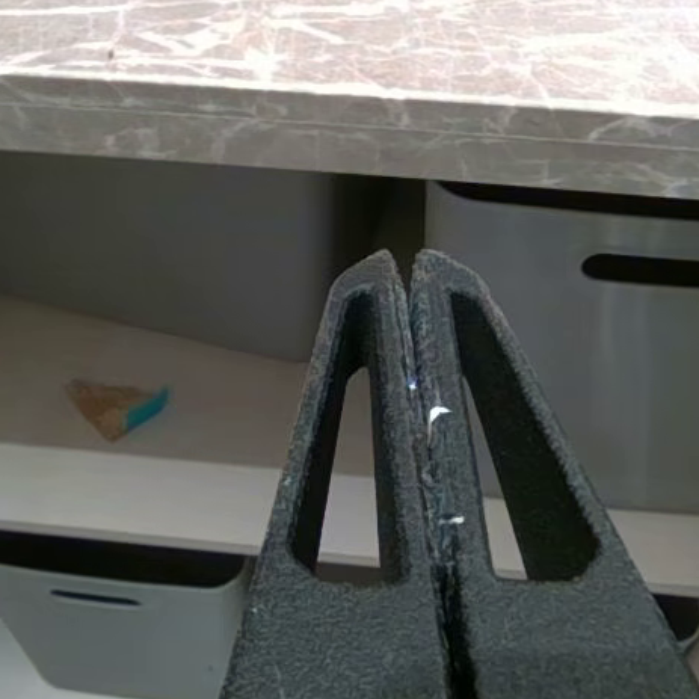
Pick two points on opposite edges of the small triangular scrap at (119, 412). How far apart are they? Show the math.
Actual size ~ 6.6 cm
Endpoints: (74, 407), (154, 416)
Size in the image = sqrt((154 - 74)**2 + (416 - 407)**2) = 81 px
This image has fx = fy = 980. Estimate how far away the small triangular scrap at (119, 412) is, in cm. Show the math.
Distance from the camera = focal length * actual size / size in the image = 980 * 6.6 / 81 = 79.9 cm
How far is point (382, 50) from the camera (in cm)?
36.2
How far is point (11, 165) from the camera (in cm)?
71.2
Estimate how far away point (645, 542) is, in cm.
70.0
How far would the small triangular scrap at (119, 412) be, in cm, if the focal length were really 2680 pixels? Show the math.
Distance from the camera = focal length * actual size / size in the image = 2680 * 6.6 / 81 = 218.4 cm
